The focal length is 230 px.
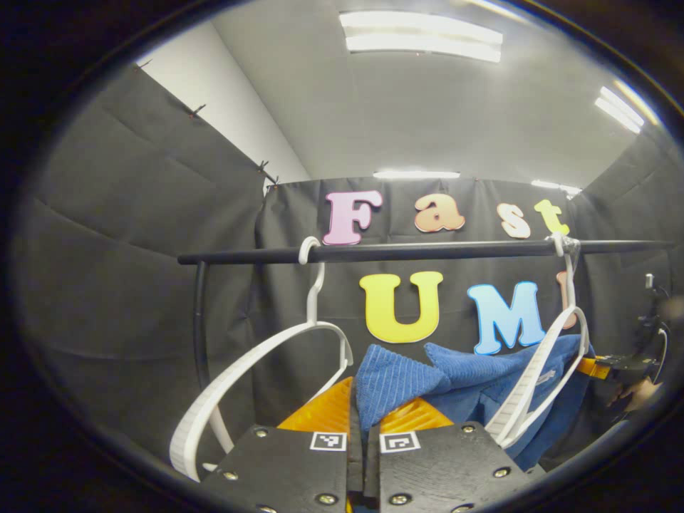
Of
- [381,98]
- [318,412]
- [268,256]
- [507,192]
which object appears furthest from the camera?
[381,98]

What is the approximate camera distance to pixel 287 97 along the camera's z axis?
5.620 ft

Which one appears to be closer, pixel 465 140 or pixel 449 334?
pixel 449 334

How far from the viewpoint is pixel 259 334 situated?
0.865 meters

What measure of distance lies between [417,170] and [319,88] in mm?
1707

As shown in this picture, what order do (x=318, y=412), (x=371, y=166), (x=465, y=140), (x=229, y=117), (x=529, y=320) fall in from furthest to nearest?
(x=371, y=166), (x=465, y=140), (x=229, y=117), (x=529, y=320), (x=318, y=412)

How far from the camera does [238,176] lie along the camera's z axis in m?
1.071

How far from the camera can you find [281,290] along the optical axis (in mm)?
934

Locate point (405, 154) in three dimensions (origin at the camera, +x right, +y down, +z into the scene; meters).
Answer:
(0.748, -1.399, 2.421)

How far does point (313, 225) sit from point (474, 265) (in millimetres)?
766

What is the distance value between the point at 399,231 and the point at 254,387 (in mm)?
1001

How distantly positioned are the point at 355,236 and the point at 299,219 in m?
0.307

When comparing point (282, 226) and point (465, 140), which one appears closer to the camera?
point (282, 226)

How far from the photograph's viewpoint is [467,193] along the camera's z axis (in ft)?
3.372

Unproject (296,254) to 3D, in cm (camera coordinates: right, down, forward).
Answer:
(-4.4, -0.2, 22.0)

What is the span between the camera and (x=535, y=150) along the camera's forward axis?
1.606 meters

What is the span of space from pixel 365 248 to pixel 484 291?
0.785 m

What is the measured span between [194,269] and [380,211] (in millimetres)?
875

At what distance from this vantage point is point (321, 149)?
2506mm

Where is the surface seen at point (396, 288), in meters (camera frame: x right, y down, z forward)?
(0.217, 0.144, 0.881)

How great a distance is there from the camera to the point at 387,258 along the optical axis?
0.208 meters

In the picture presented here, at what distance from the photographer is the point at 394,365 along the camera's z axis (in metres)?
0.121

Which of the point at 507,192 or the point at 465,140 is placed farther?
the point at 465,140
